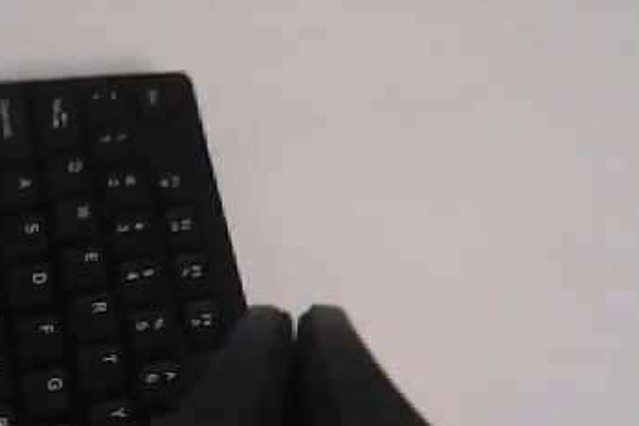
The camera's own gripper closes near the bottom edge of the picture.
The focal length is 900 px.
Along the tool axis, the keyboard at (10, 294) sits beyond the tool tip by 18.0 centimetres.
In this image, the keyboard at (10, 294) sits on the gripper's left.
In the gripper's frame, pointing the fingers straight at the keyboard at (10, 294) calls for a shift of 9.4 centimetres to the left and 7.8 centimetres down.
